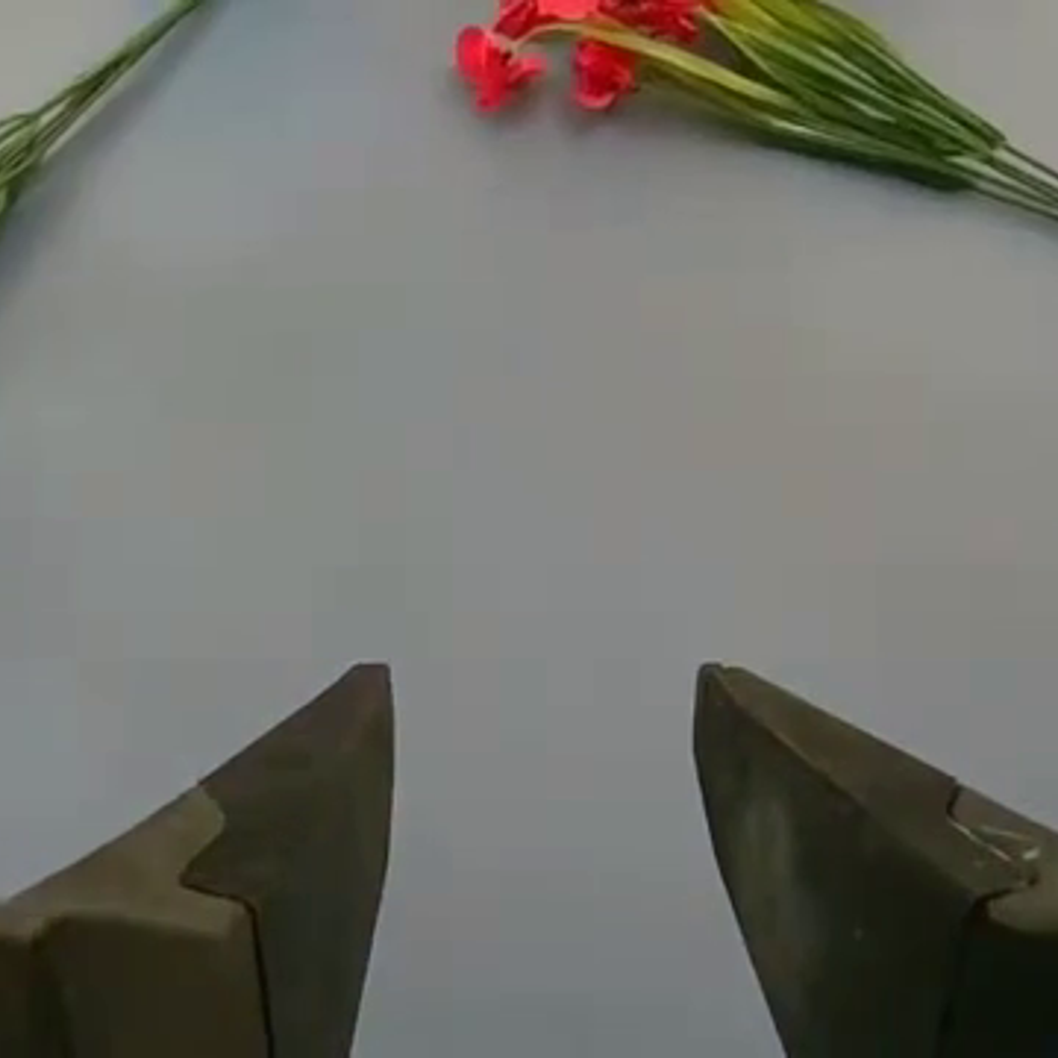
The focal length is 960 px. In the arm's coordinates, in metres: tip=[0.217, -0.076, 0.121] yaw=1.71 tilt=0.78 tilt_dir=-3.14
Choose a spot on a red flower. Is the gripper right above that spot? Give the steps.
Red flower: at (495, 69)
Going straight down, the gripper lands at: (431, 839)
Error right in the image ≈ 0.017 m
Error up in the image ≈ 0.249 m
Image right, in the arm's axes = (cos(yaw), sin(yaw)) = (cos(1.71), sin(1.71)) = (-0.139, 0.990)
Image up, in the arm's axes = (-sin(yaw), cos(yaw)) = (-0.990, -0.139)
Move = error right × image right + error up × image up = 0.017 × (-0.139, 0.990) + 0.249 × (-0.990, -0.139) = (-0.249, -0.018) m
Target = tip + move = (0.217, -0.076) + (-0.249, -0.018) = (-0.032, -0.094) m
Length of the move = √((-0.249)² + (-0.018)²) = 0.250 m
Lined up (within 0.02 m)? 0.250 ≥ 0.02, so no
